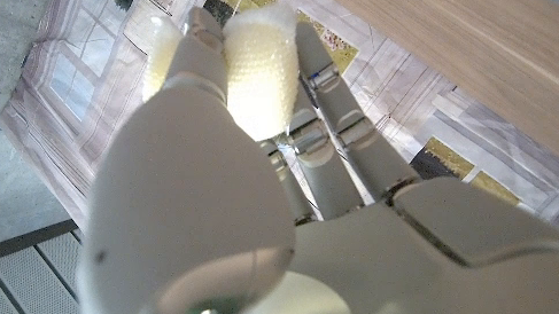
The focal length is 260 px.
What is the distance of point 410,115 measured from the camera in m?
0.489

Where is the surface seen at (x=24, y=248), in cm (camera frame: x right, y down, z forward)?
(-131.2, 43.1, 116.9)

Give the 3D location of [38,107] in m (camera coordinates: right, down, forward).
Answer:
(-0.768, -0.147, 0.737)

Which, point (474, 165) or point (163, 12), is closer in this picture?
point (474, 165)

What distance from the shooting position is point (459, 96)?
47.7 cm

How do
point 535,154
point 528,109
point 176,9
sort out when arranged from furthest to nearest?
point 176,9, point 535,154, point 528,109

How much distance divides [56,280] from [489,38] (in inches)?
68.47

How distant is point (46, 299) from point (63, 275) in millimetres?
136

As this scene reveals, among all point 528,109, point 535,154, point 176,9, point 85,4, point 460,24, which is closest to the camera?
point 460,24

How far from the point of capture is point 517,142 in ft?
1.527

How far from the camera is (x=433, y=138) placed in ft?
1.594

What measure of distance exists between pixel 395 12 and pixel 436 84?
0.155m

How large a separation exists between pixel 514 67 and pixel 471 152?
0.180m

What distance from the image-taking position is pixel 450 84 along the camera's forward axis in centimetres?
47.8

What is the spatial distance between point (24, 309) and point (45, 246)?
0.328 metres

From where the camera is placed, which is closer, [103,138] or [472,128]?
[472,128]

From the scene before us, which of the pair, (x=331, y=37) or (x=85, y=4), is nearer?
(x=331, y=37)

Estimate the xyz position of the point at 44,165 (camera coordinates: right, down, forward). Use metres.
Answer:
(-0.749, 0.025, 0.735)

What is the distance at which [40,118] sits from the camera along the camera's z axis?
0.736 metres

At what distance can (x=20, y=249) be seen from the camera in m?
1.152

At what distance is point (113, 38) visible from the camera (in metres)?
0.638

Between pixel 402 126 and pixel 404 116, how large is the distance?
0.017 meters

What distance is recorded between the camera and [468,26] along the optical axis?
1.058ft
